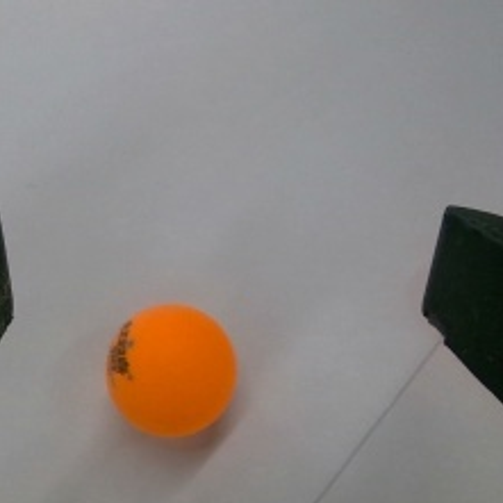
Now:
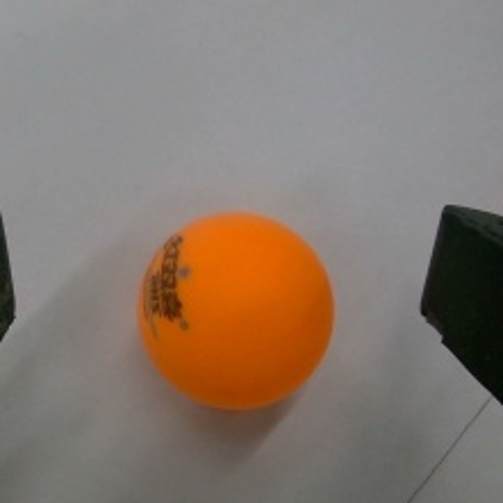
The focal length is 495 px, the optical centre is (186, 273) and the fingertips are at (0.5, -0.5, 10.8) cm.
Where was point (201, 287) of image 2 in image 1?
[142, 351]
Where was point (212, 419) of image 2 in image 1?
[164, 453]
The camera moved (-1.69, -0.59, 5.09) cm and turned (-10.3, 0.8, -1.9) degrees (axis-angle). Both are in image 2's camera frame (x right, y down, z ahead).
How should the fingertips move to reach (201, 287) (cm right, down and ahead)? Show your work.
Same point in image 1: (142, 351)
Lens distortion: small
Without the rotation = (142, 351) rotated by (10.3, -0.8, 1.9) degrees = (134, 260)
Shift in x = 134 - 201 = -67 px
Pixels from centre = 134 - 186 = -52 px
Depth = (focal length * move right - pixels from centre * move ahead) / shift = (495 * (-1.69) - (-52) * 5.09) / (-67) = (-836.55 - (-264.68)) / (-67) = -571.87 / (-67) = 8.5 cm
Right of the camera = (x - centre x) * depth / focal length = (201 - 186) * 8.5 / 495 = 0.3 cm
Down from the camera = (y - centre y) * depth / focal length = (287 - 273) * 8.5 / 495 = 0.2 cm
From the fingertips = (right, down, depth) - fingertips = (0.3, 0.2, 8.5) - (0.5, -0.5, 10.8) = (-0.2, 0.7, -2.3) cm
Would the fingertips close on that exact spot? yes
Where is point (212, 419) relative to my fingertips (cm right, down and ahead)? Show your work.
Same point in image 1: (164, 453)
Lens distortion: small
Without the rotation = (164, 453) rotated by (10.3, -0.8, 1.9) degrees = (154, 357)
Shift in y = 357 - 419 = -62 px
Pixels from centre = 357 - 273 = 84 px
Depth = (focal length * move down - pixels from centre * move ahead) / shift = (495 * (-0.59) - 84 * 5.09) / (-62) = (-292.05 - 427.56) / (-62) = -719.61 / (-62) = 11.6 cm
Right of the camera = (x - centre x) * depth / focal length = (212 - 186) * 11.6 / 495 = 0.6 cm
Down from the camera = (y - centre y) * depth / focal length = (419 - 273) * 11.6 / 495 = 3.4 cm
From the fingertips = (right, down, depth) - fingertips = (0.6, 3.4, 11.6) - (0.5, -0.5, 10.8) = (0.1, 3.9, 0.8) cm
Would the fingertips close on that exact spot? no
